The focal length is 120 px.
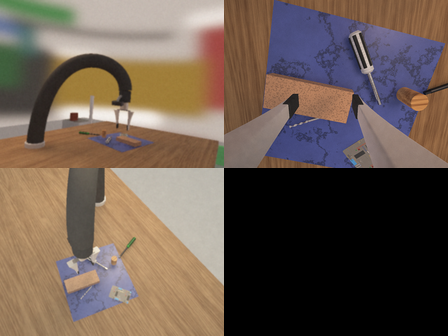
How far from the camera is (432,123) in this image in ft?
0.770

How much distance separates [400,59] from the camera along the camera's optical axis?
0.207 m

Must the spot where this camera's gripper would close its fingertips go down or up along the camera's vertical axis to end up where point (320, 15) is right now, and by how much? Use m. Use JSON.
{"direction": "up", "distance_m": 0.128}

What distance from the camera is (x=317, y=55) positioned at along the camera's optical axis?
20.3cm

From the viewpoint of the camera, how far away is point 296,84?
19.1 centimetres

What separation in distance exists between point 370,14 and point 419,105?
15.8 cm

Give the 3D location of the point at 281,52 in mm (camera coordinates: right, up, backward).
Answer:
(-91, 52, -201)

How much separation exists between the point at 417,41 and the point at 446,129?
0.184 m

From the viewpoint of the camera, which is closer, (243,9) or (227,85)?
(243,9)

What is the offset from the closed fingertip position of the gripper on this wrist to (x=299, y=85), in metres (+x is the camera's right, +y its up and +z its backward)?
(-0.046, 0.017, -0.050)

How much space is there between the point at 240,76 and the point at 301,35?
129 mm

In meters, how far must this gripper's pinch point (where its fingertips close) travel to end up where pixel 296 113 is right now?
0.086

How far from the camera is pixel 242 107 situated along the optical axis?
222 millimetres

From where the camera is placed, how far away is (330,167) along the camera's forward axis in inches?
9.97

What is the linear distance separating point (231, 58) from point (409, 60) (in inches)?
11.88

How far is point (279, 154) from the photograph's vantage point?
0.797 ft

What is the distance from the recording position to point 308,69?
0.681 feet

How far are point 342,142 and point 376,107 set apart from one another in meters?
0.096

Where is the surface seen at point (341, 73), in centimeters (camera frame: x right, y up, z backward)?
(1.0, 1.9, -21.0)

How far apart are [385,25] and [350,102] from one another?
0.138 metres

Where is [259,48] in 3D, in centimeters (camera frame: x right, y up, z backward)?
(-12.7, 5.8, -20.0)

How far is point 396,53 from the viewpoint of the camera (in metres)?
0.204
